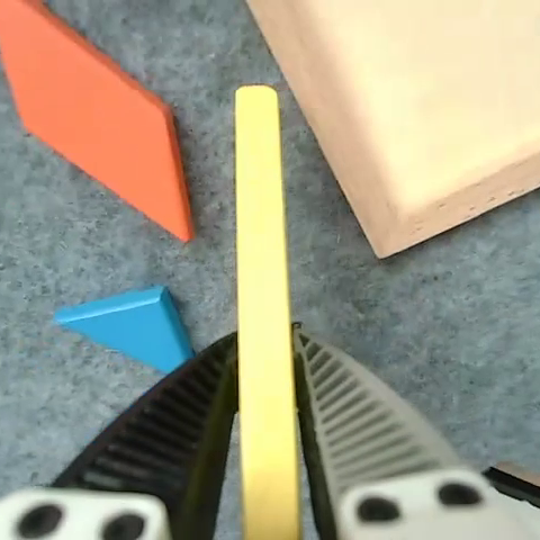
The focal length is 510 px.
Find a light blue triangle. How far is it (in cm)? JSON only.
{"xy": [131, 324], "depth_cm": 14.9}
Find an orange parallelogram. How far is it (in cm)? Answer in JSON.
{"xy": [92, 113], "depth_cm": 12.0}
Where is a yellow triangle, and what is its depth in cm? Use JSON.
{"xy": [258, 225], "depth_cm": 10.3}
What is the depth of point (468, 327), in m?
0.160
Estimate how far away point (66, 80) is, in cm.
11.7
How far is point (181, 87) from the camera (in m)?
0.127
